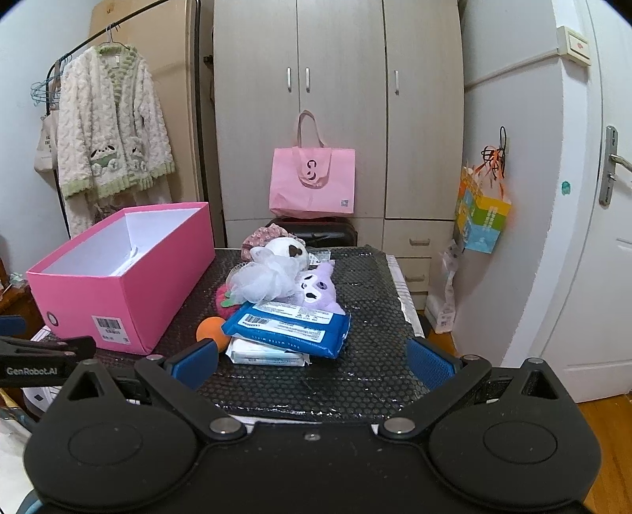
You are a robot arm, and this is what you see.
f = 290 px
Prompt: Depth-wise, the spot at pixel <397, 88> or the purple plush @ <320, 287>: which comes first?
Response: The purple plush @ <320, 287>

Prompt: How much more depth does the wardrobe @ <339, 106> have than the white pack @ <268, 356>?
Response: About 719mm

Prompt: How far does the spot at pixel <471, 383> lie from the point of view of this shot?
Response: About 68mm

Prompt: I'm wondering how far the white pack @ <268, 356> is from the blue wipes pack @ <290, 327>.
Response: About 37mm

